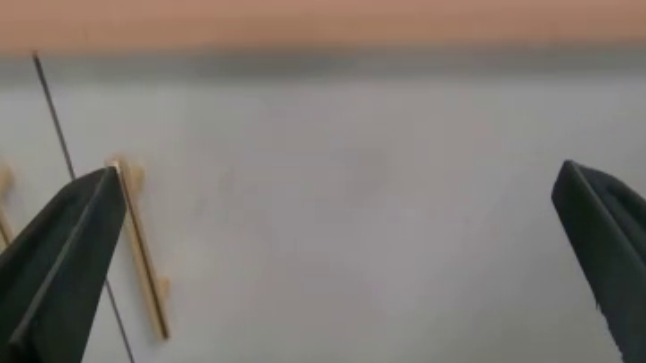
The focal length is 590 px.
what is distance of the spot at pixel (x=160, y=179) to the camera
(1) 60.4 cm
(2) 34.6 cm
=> 2
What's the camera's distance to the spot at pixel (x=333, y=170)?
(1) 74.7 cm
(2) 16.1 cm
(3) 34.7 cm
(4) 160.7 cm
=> 3
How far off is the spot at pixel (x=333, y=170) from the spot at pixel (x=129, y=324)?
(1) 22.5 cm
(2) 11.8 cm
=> 1
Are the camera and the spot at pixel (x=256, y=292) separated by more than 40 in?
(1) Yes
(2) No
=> 2
